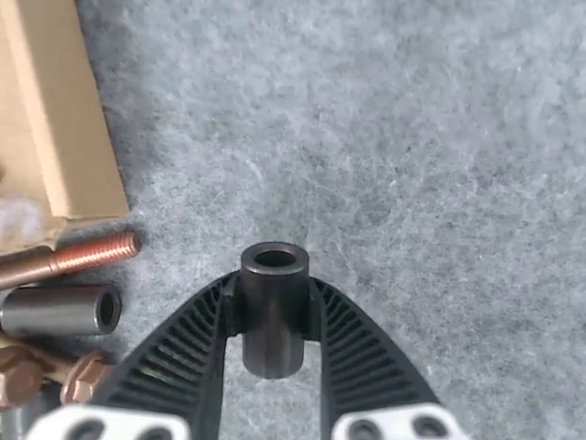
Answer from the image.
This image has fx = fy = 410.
<question>From this vantage point, how far off is the sleeve at 274,308 (cm)? Reply in plain English.</question>
<answer>Estimated at 11.3cm.</answer>
<question>From this vantage point, how far off is pixel 408,270 (cm)? Reply in plain English.</question>
<answer>Estimated at 15.0cm.</answer>
<question>From this vantage point, how far off is pixel 127,51 (cm)? Reply in plain English.</question>
<answer>Estimated at 15.7cm.</answer>
